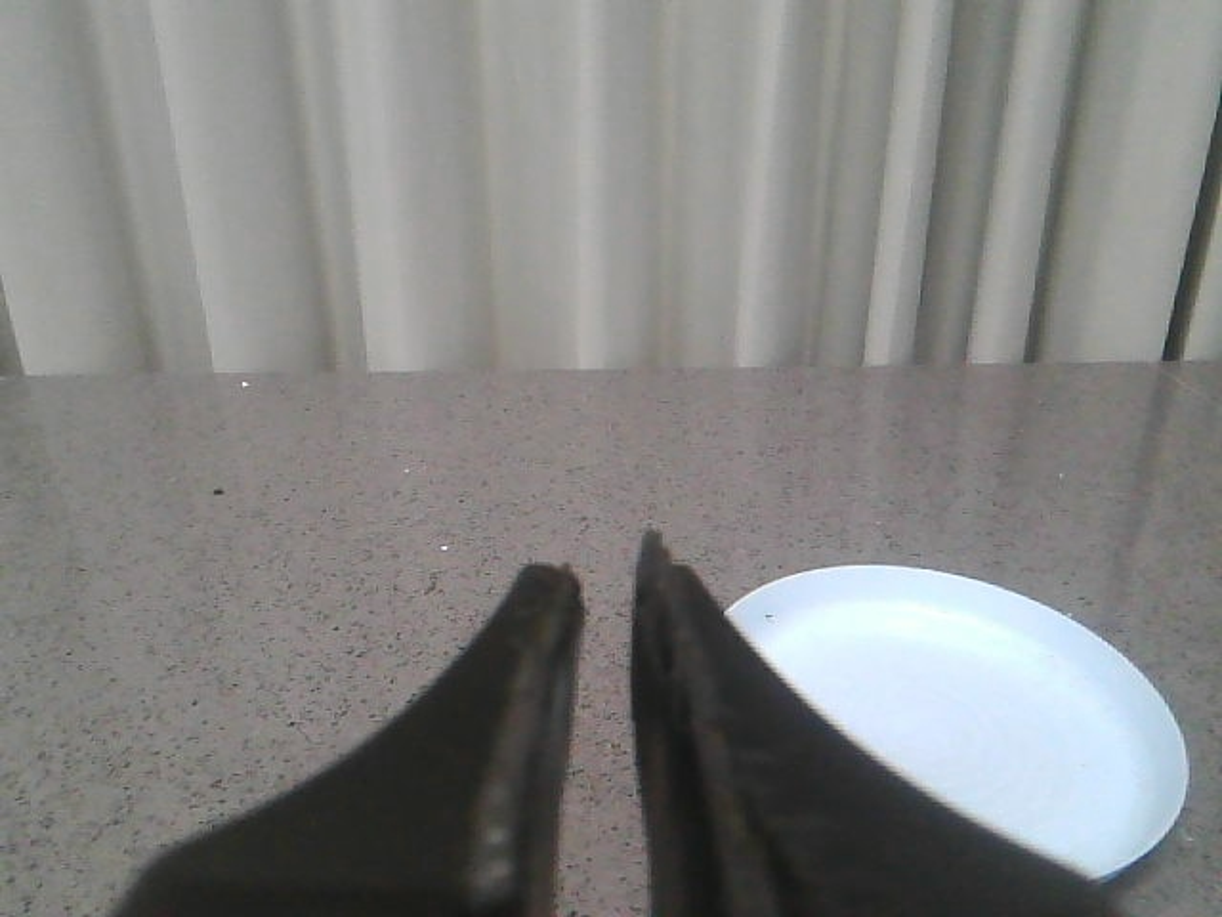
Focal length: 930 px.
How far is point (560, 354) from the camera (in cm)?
79.3
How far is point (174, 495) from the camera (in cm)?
58.5
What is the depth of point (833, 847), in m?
0.063
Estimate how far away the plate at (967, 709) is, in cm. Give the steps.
Real span ≈ 18.0 cm
Edge pixels: (791, 575), (1178, 817)
Span in pixels = √((1178 − 791)² + (817 − 575)²) = 456 px
Depth = focal length × real span / span in pixels = 930 × 18.0 / 456 = 36.7 cm
